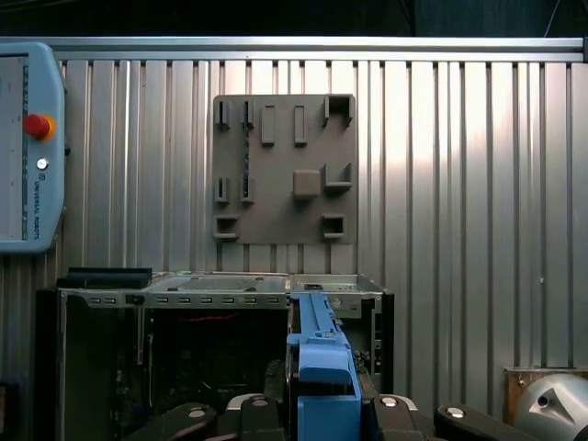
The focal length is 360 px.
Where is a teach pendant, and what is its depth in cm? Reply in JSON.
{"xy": [28, 146], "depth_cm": 49.4}
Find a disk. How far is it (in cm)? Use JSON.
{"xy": [322, 353], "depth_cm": 12.8}
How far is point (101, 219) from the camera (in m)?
0.53
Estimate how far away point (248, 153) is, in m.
0.52
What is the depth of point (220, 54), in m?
0.54
